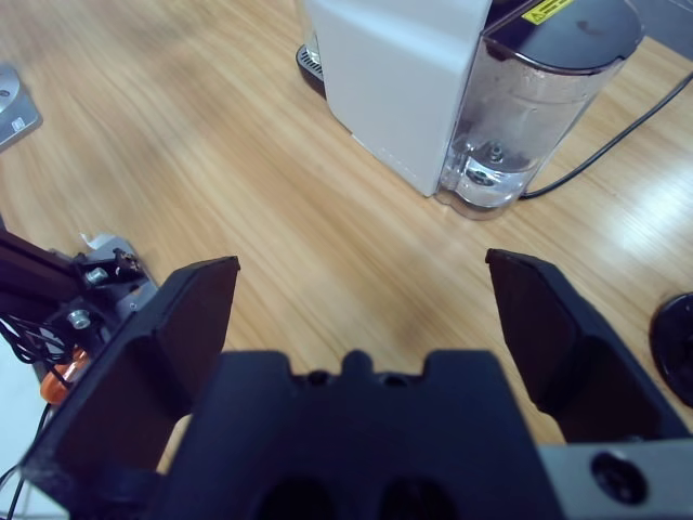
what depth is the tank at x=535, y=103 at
The tank at x=535, y=103 sits about 0.199 meters away.

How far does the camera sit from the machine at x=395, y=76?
Somewhere near 0.260 meters.

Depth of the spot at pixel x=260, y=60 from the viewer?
0.443 meters.

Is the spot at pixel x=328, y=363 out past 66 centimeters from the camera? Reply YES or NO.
NO.

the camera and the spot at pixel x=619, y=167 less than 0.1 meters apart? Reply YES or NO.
NO.

